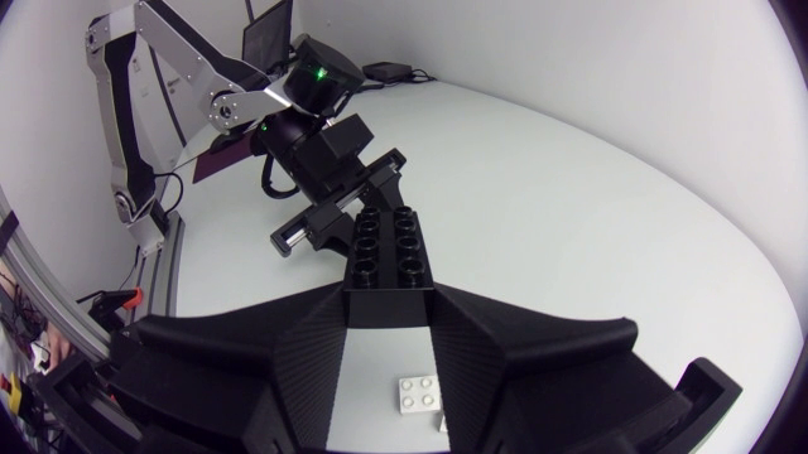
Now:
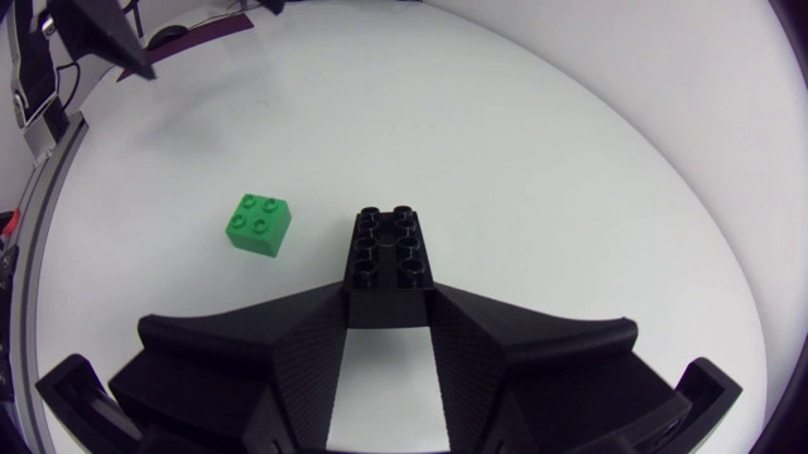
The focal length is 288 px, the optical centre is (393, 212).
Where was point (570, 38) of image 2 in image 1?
[561, 91]
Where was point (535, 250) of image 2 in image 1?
[545, 269]
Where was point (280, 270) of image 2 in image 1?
hidden
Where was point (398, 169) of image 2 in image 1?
[453, 237]
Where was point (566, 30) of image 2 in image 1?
[557, 85]
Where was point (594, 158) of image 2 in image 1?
[588, 194]
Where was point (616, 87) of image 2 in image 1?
[606, 122]
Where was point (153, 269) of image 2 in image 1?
hidden
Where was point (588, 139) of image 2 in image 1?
[584, 180]
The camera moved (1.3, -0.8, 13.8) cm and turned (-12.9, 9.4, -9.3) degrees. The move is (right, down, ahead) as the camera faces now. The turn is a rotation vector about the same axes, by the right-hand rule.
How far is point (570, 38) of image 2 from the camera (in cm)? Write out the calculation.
Match in image 1: (561, 91)
Lens distortion: too large to triangulate
Estimated depth ≈ 41.9 cm
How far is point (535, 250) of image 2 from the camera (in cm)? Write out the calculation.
Match in image 1: (545, 269)
Lens distortion: too large to triangulate
Estimated depth ≈ 18.7 cm
